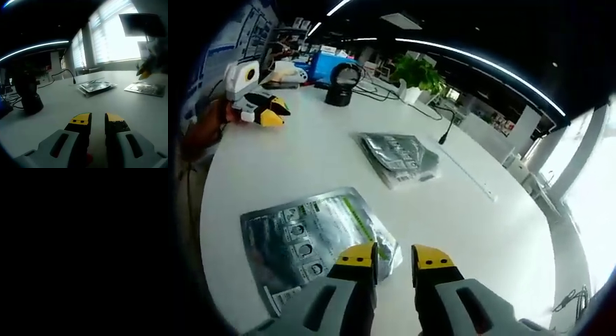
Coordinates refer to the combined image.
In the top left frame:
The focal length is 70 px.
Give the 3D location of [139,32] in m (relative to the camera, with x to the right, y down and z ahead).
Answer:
(0.604, -0.591, 0.500)

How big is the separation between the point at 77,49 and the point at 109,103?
3.445 m

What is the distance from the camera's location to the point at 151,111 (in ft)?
0.343

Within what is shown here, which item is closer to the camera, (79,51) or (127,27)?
(127,27)

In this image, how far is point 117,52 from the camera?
1424mm

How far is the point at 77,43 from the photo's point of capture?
312.4cm

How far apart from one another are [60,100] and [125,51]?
149.1cm

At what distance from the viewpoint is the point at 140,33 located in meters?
0.502

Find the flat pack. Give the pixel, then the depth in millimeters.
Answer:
(145,88), 224 millimeters

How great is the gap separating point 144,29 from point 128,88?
2.596ft

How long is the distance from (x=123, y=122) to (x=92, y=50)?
2.408 m

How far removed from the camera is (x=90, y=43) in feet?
7.237

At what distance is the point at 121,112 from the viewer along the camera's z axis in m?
0.151

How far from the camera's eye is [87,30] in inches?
84.87

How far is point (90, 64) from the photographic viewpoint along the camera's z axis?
249.1 centimetres

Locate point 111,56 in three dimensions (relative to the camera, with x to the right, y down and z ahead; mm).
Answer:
(652, -681, 1616)

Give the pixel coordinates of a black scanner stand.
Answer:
(30, 94)

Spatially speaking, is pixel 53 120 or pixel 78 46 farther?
pixel 78 46

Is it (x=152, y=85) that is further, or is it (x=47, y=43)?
(x=47, y=43)
